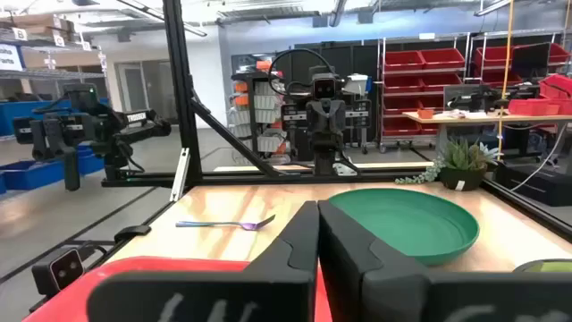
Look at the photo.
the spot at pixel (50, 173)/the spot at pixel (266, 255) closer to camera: the spot at pixel (266, 255)
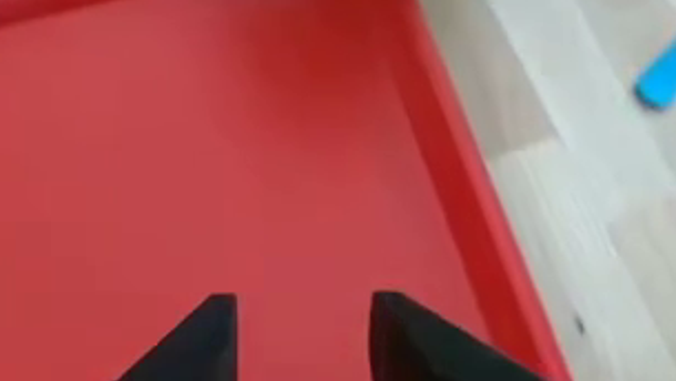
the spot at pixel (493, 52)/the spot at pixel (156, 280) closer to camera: the spot at pixel (156, 280)
